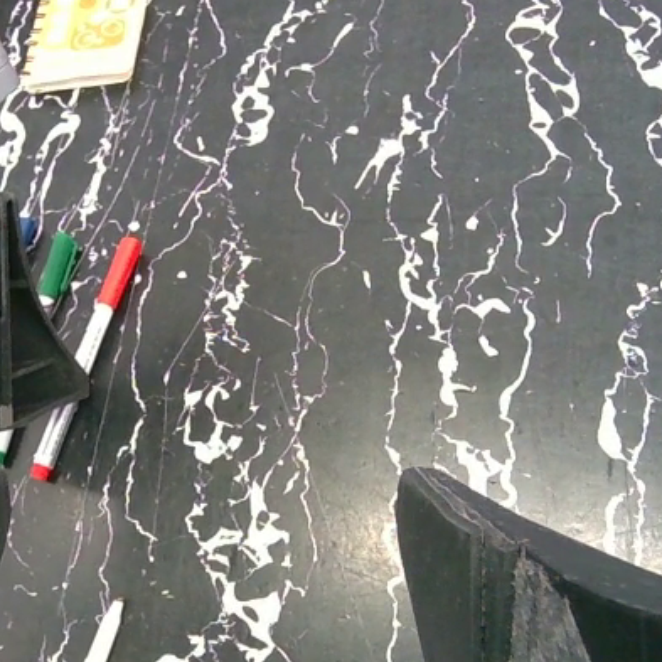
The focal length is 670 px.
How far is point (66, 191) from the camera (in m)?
0.412
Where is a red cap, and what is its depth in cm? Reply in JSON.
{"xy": [125, 256], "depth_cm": 37.0}
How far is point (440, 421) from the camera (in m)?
0.306
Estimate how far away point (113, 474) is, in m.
0.342
